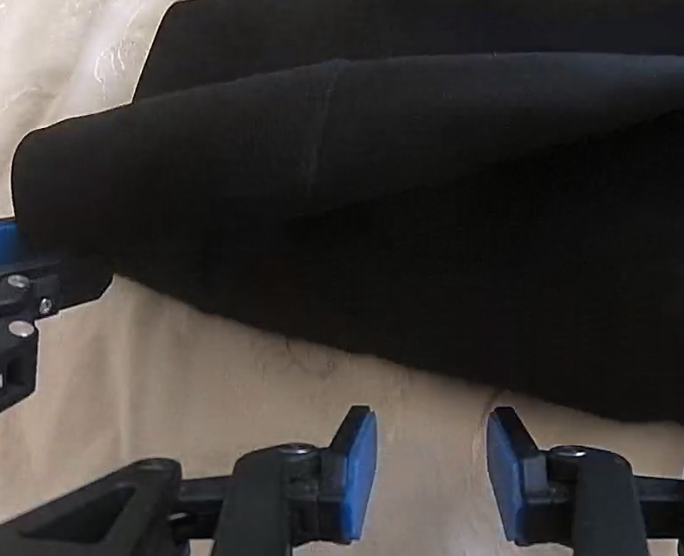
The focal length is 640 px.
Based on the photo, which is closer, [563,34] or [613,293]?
[613,293]

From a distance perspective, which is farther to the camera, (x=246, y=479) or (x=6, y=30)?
(x=6, y=30)

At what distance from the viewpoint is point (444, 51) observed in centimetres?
20.5

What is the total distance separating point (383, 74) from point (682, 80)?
0.253 ft

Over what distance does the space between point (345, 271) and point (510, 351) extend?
2.23 inches

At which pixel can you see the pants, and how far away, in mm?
[587,235], 163 mm

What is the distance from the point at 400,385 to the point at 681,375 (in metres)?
0.085

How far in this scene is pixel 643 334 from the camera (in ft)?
0.499

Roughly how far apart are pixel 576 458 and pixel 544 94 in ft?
0.296

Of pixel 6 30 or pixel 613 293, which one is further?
pixel 6 30

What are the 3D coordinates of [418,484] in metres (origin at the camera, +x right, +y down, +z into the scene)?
(0.022, 0.062, 0.183)

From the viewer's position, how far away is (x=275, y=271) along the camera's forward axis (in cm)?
21.1

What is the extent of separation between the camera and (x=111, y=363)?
254mm

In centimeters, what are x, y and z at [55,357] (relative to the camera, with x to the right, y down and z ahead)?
(-13.2, 3.6, 27.2)

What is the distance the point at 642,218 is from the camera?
0.516ft

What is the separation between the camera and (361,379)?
202mm

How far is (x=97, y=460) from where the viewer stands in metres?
0.241

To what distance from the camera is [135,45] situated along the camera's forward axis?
312 millimetres
